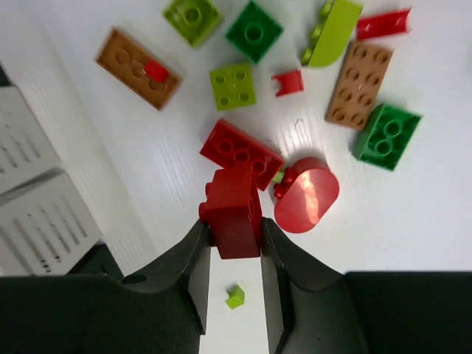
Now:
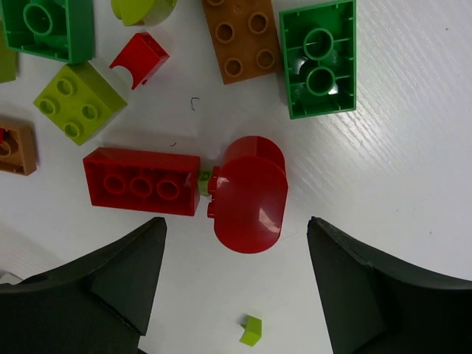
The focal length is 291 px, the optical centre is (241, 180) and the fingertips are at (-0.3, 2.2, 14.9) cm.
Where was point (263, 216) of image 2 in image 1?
[312, 210]
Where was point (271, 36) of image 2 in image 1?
[368, 111]
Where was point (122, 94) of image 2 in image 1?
[258, 94]
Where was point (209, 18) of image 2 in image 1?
[343, 83]
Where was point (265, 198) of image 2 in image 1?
[319, 199]
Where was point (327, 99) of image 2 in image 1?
[379, 159]
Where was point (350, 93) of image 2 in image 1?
[394, 161]
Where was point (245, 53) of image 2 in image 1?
[350, 112]
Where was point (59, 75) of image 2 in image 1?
[242, 67]
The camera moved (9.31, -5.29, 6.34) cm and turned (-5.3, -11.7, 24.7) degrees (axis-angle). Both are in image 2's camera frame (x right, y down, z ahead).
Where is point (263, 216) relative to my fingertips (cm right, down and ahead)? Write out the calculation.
Same point in image 1: (312, 210)
Lens distortion: small
Corrected for the turn = (312, 210) rotated by (5.3, 11.7, -24.7) degrees = (378, 137)
Shift in x = 378 - 263 = 115 px
Pixels from centre = 378 - 241 = 137 px
Depth = (focal length × move right - pixels from centre × move ahead) / shift = (291 × 9.31 - 137 × 6.34) / 115 = (2709.21 - 868.58) / 115 = 1840.63 / 115 = 16.0 cm
Right of the camera = (x - centre x) × depth / focal length = (263 - 241) × 16.0 / 291 = 1.2 cm
Down from the camera = (y - centre y) × depth / focal length = (216 - 180) × 16.0 / 291 = 2.0 cm
Offset = (right, down, depth) - fingertips = (1.2, 2.0, 16.0) - (-0.3, 2.2, 14.9) = (1.5, -0.2, 1.1) cm
Between the fingers? maybe
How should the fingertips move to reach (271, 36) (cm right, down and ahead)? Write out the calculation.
Same point in image 1: (368, 111)
Lens distortion: small
Corrected for the turn = (368, 111) rotated by (5.3, 11.7, -24.7) degrees = (396, 5)
Shift in x = 396 - 271 = 125 px
Pixels from centre = 396 - 241 = 155 px
Depth = (focal length × move right - pixels from centre × move ahead) / shift = (291 × 9.31 - 155 × 6.34) / 125 = (2709.21 - 982.7) / 125 = 1726.51 / 125 = 13.8 cm
Right of the camera = (x - centre x) × depth / focal length = (271 - 241) × 13.8 / 291 = 1.4 cm
Down from the camera = (y - centre y) × depth / focal length = (36 - 180) × 13.8 / 291 = -6.8 cm
Offset = (right, down, depth) - fingertips = (1.4, -6.8, 13.8) - (-0.3, 2.2, 14.9) = (1.7, -9.0, -1.1) cm
Between the fingers? no
